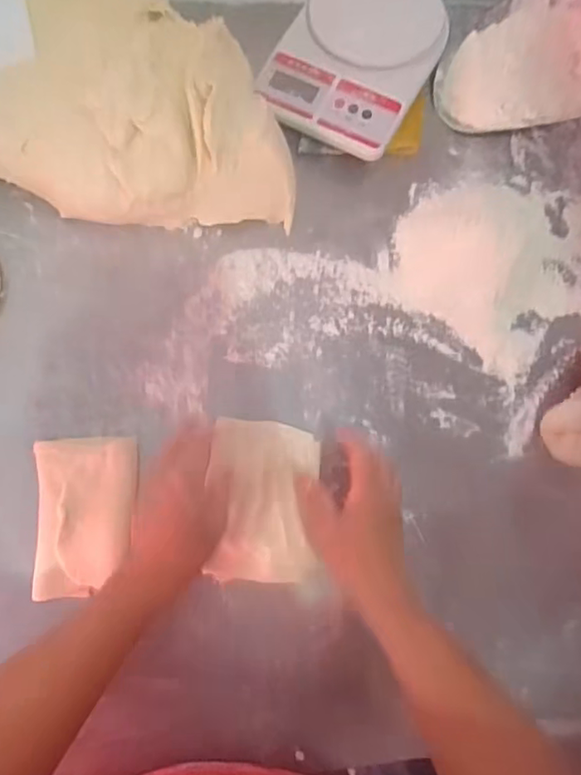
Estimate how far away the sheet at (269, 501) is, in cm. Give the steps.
Edge pixels: (262, 421), (262, 583)
True size ~ 14.8 cm
Apparent size = 583 - 421 = 162 px
Focal length ~ 560 px
Distance = focal length * true size / apparent size = 560 * 14.8 / 162 = 51.2 cm
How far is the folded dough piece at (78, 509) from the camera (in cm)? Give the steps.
Edge pixels: (85, 438), (84, 597)
True size ~ 14.2 cm
Apparent size = sqrt((85 - 84)**2 + (597 - 438)**2) = 159 px
Distance = focal length * true size / apparent size = 560 * 14.2 / 159 = 50.0 cm
